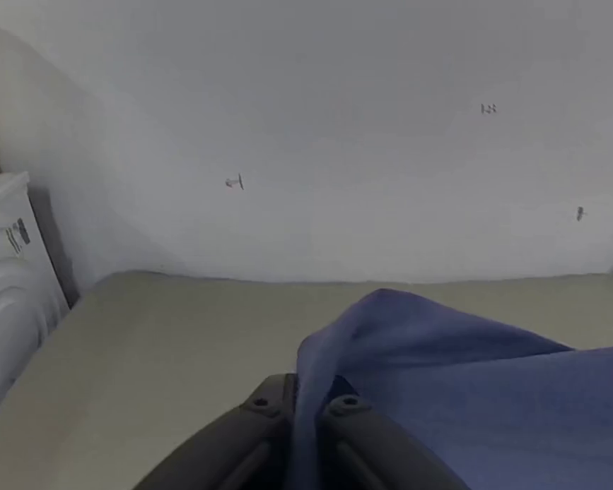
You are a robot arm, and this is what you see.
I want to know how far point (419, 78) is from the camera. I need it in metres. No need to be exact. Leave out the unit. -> 0.85
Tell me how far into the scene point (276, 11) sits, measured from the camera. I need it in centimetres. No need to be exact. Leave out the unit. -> 80
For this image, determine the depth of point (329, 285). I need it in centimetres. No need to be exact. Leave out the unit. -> 107
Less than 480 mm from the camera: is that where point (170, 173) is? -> nope
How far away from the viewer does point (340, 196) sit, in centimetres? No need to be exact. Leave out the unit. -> 101
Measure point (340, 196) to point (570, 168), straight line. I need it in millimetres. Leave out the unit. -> 632
